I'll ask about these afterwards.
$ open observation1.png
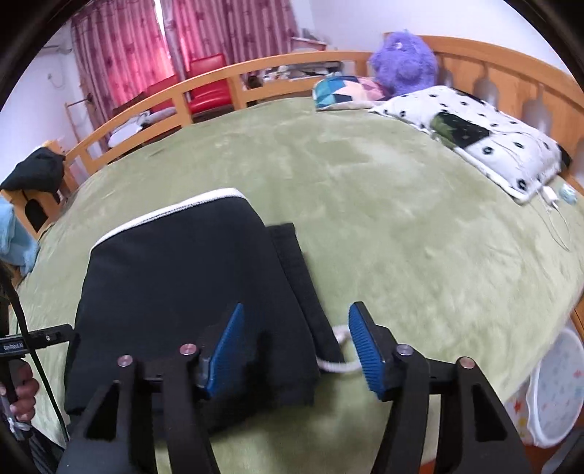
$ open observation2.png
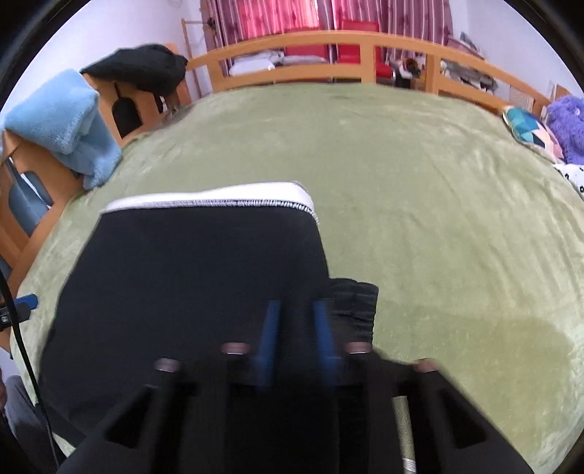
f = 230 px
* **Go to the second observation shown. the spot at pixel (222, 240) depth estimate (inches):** 7.0
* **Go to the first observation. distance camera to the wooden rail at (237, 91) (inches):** 33.3
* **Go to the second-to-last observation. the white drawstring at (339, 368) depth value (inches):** 6.4
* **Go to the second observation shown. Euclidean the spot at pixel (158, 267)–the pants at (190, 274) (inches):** 1.4
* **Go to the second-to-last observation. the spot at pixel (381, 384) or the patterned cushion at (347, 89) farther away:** patterned cushion at (347, 89)
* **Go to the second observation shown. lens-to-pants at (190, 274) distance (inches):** 6.4
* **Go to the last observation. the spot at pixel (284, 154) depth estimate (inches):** 14.4
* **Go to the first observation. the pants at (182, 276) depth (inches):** 8.4
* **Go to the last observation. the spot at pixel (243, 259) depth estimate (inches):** 6.6
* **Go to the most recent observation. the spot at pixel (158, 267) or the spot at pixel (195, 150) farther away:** spot at pixel (195, 150)
